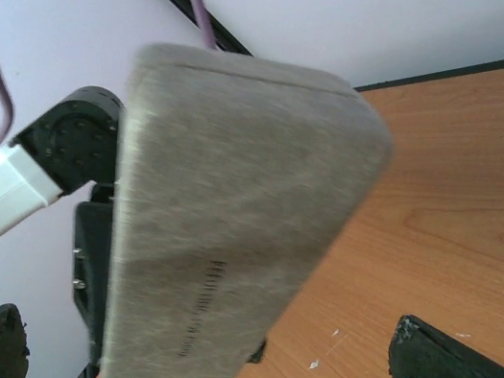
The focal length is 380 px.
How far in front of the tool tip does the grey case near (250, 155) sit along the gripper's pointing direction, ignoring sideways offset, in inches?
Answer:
0.6in
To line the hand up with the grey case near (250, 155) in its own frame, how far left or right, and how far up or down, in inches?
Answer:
right 0.4in, up 1.6in
